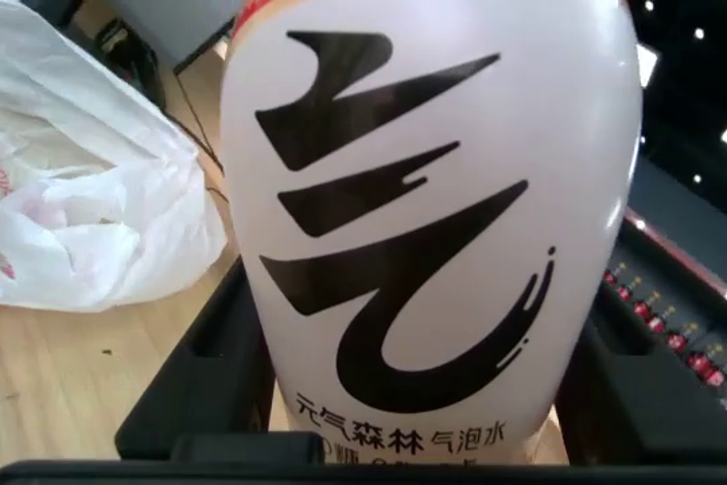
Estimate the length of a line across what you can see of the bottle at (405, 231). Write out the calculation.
True size ~ 6.1 cm
Opposite edges: (236, 231), (617, 231)
Size in pixels = 617 - 236 = 381 px
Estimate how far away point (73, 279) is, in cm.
25.7
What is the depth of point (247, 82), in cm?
6.1
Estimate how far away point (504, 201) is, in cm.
5.9
